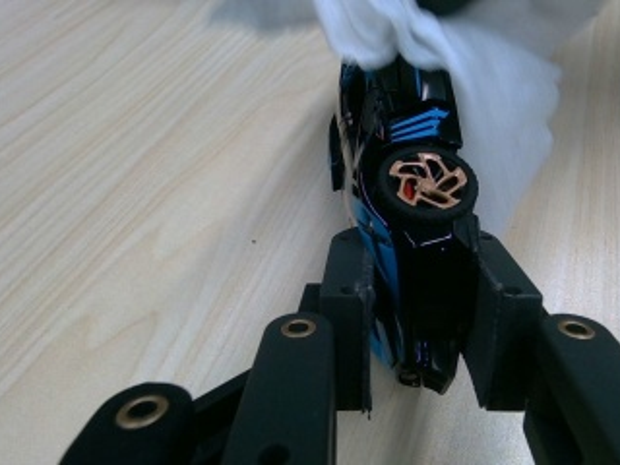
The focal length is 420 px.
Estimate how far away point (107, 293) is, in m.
0.149
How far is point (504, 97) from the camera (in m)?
0.099
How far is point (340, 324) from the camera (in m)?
0.073
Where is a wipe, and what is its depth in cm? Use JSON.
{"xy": [493, 43], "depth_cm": 9.9}
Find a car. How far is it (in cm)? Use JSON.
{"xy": [403, 179], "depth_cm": 8.0}
